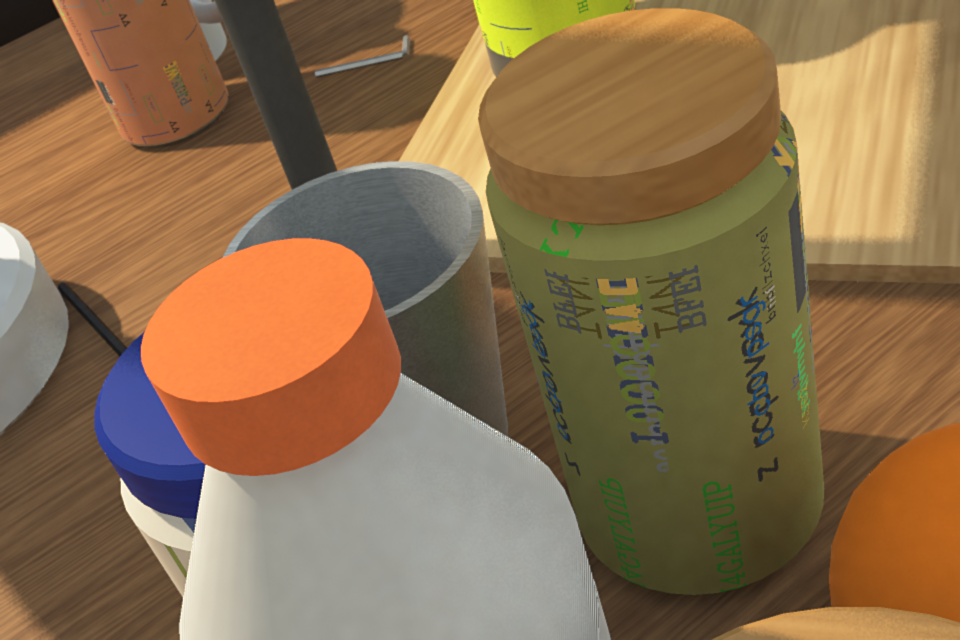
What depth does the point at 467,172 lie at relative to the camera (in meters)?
0.47

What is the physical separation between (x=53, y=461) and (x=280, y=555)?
278 mm

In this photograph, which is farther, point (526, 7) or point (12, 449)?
point (526, 7)

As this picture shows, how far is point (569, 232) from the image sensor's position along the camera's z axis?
0.24 metres

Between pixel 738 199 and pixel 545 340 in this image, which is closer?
pixel 738 199

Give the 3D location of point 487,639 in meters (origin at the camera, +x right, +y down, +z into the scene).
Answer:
(0.001, 0.042, 0.163)

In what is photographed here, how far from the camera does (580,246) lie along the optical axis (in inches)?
9.39

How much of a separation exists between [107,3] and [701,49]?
33.3 centimetres

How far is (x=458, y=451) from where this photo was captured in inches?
6.56

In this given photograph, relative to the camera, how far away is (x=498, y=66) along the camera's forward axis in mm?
507

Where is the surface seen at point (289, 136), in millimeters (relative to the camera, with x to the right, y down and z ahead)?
(-63, -60, 403)

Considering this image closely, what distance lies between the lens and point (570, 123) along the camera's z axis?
0.781ft

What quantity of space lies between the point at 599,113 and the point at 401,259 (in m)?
0.13

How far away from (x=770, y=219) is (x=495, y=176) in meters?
0.06

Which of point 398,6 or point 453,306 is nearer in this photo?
point 453,306

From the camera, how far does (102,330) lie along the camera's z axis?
1.481ft

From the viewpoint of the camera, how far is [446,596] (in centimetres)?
16.0
